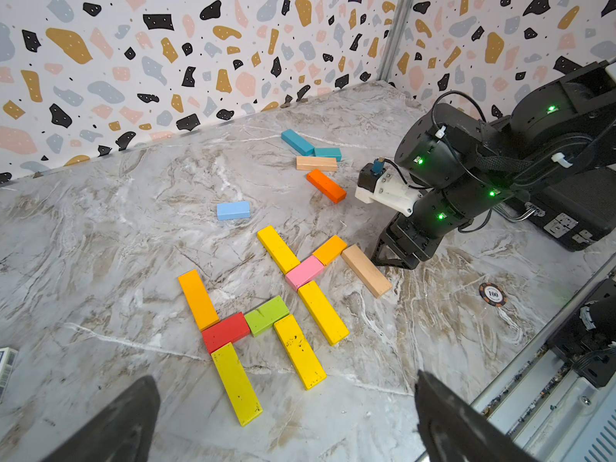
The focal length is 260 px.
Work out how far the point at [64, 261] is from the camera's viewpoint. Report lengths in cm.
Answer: 38.0 centimetres.
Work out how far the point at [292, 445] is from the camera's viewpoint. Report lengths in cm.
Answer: 28.9 centimetres.
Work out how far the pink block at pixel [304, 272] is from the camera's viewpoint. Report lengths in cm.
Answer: 40.9 centimetres.
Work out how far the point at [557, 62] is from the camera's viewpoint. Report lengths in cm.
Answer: 61.0 centimetres.
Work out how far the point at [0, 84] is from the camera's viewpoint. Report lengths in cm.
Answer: 39.6 centimetres.
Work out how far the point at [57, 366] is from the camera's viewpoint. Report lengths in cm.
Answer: 29.8 centimetres.
